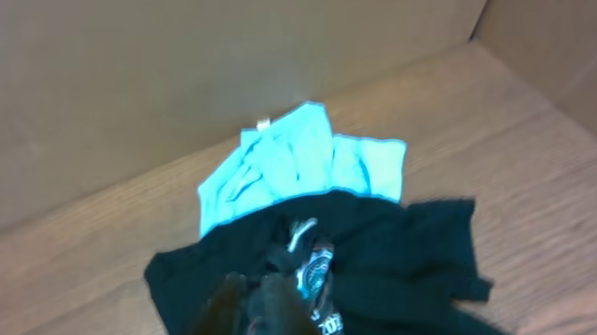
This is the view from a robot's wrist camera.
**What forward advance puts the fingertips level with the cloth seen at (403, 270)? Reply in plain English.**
0.238 metres more.

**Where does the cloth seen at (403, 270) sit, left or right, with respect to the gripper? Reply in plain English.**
My answer: right.

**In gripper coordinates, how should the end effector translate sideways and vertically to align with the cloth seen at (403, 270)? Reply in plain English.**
The gripper should go 0.166 metres right and 0.204 metres down.

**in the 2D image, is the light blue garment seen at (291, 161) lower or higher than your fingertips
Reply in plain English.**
In the 2D image, the light blue garment seen at (291, 161) appears higher than the fingertips.

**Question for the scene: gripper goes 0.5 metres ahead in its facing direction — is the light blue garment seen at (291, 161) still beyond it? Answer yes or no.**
no

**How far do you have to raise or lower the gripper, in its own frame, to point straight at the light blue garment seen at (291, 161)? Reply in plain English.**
You'd move 0.138 metres down.

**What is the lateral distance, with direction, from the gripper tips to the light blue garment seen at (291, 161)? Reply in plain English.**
Estimate: 0.052 metres right.

